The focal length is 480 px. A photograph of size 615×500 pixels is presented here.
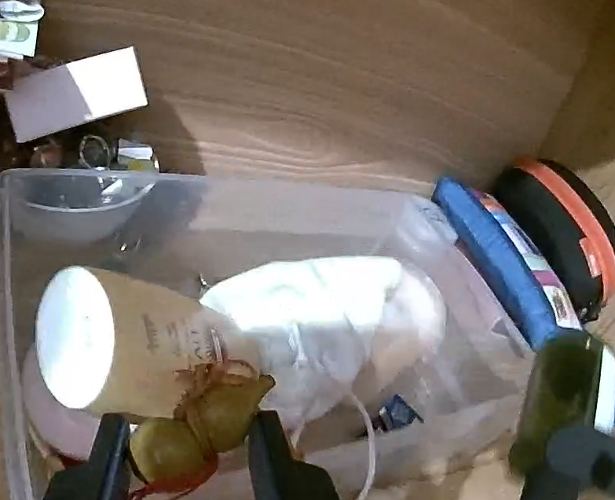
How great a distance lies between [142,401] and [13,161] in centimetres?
17.5

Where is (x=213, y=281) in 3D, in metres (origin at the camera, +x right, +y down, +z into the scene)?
(-0.058, 0.019, 0.295)

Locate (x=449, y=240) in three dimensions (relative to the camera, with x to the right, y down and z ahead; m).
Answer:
(0.135, -0.011, 0.443)

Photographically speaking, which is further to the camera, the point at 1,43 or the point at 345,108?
the point at 345,108

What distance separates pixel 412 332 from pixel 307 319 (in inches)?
2.88

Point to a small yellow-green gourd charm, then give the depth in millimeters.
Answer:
[196,426], 103 millimeters

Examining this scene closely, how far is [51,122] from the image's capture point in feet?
0.699

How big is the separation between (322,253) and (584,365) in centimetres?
20.1

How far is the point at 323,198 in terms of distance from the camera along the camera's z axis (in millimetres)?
291

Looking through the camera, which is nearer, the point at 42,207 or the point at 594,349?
the point at 594,349

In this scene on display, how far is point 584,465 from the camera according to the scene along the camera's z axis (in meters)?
0.127

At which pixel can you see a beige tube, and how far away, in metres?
[113, 339], 0.107 metres

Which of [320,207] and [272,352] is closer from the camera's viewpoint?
[272,352]

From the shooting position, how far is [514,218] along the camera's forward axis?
0.441 metres

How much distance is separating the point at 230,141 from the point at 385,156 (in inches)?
5.70

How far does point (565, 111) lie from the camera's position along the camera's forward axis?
460 millimetres

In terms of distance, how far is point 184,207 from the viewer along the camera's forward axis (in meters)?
0.249

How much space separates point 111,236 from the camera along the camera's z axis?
0.796 feet

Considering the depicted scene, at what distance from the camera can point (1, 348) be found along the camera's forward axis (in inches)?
4.79

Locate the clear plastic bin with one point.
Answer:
(7, 300)
